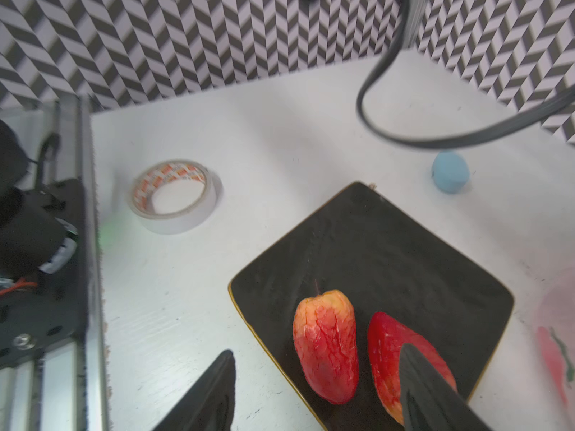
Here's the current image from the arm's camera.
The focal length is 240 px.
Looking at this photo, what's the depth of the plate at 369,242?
27.2 cm
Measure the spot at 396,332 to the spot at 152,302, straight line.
22.0 cm
